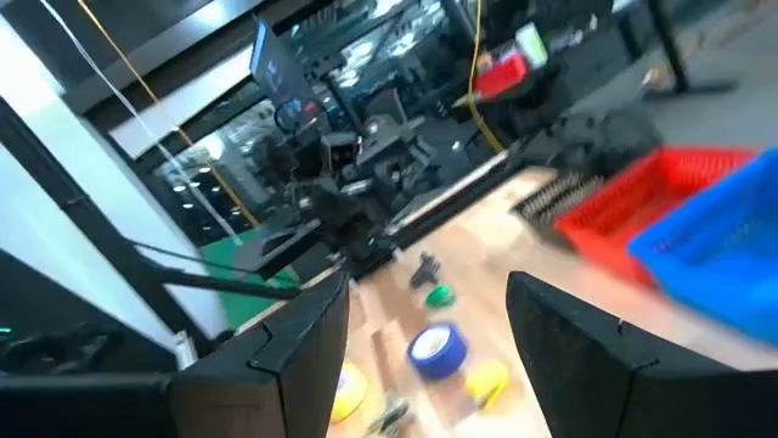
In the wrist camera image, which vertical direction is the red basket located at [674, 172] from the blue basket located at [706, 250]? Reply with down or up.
Up

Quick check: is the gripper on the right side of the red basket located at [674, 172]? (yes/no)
No

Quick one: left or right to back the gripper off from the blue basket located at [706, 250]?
Left

